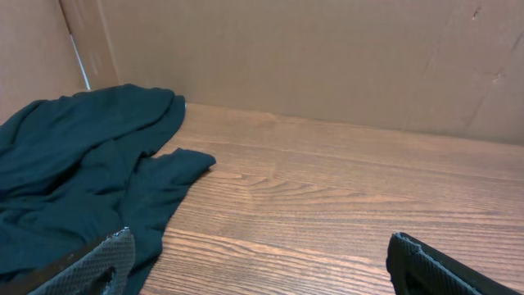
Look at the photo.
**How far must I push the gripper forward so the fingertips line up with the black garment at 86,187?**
Estimated 0.194 meters.

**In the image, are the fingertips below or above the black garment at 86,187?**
In the image, the fingertips are below the black garment at 86,187.

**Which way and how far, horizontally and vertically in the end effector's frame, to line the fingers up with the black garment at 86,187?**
The gripper should go 0.214 meters to the left and 0.111 meters down.

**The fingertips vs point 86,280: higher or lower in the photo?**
In the photo, the fingertips appear higher than point 86,280.

